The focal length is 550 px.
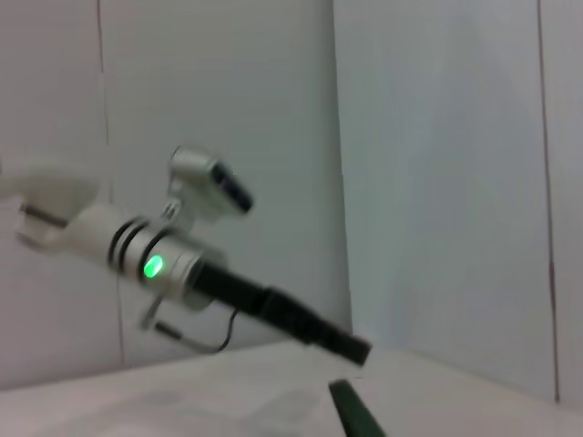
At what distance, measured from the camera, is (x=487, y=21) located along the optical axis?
0.65 m

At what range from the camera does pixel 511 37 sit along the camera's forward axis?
0.63 meters

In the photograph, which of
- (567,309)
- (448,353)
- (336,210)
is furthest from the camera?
(336,210)

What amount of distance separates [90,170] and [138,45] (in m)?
0.18

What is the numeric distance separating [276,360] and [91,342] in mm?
271

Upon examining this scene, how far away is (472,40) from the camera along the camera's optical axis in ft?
2.21

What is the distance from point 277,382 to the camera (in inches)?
29.60

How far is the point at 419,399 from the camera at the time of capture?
2.236 feet

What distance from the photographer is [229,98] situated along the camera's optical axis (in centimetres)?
84.1

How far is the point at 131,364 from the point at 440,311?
44.0 centimetres

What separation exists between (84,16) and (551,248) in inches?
25.24

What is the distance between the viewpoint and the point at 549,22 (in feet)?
1.91

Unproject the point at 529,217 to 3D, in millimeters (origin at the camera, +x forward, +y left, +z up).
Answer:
(626, -261, 3)

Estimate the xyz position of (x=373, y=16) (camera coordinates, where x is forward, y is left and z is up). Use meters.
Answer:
(0.826, -0.112, 0.303)

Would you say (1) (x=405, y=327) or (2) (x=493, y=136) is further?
(1) (x=405, y=327)

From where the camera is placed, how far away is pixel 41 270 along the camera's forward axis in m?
0.72

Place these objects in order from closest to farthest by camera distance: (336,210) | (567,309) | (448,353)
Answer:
(567,309) < (448,353) < (336,210)

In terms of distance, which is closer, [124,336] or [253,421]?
[253,421]

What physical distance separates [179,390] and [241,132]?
0.39 meters

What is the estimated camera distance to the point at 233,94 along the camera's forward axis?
84.5 centimetres

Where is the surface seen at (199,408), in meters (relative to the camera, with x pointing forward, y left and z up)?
(0.663, 0.117, -0.225)

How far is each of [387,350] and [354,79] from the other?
0.43 meters

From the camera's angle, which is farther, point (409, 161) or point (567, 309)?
point (409, 161)
